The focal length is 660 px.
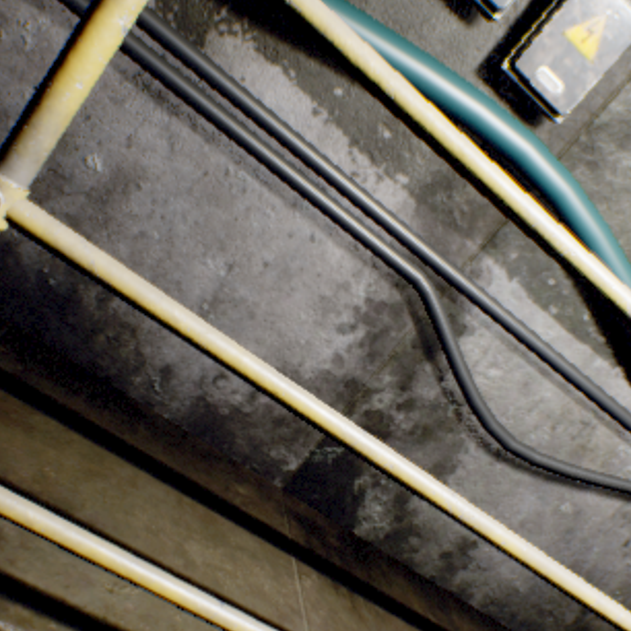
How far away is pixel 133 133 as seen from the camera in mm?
2358

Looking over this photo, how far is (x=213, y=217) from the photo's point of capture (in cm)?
247

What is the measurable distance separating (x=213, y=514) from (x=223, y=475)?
33cm

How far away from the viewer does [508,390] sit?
111 inches

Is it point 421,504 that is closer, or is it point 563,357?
point 563,357

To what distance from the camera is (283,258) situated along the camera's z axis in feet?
8.33

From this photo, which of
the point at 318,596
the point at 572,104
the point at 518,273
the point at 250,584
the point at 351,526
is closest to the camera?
the point at 250,584

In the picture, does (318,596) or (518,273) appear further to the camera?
(518,273)

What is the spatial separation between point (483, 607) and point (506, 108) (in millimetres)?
2269

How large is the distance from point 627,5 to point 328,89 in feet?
3.27

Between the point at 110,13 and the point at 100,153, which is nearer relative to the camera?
the point at 110,13

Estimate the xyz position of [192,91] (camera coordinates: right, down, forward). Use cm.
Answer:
(-40, -71, 225)

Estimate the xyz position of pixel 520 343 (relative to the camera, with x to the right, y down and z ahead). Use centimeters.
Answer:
(83, 13, 268)

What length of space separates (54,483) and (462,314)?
65.7 inches

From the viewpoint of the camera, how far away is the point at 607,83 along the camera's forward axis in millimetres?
2476

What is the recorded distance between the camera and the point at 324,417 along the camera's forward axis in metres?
1.18

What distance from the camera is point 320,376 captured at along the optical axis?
268 cm

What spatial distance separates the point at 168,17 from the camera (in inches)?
89.5

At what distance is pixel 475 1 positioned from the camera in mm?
2281

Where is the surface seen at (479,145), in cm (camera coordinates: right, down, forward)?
(60, -61, 251)

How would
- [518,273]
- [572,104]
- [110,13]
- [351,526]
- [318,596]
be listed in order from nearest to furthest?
[110,13]
[318,596]
[572,104]
[518,273]
[351,526]

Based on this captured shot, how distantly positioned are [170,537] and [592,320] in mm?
1919

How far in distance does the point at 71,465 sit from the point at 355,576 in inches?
48.1
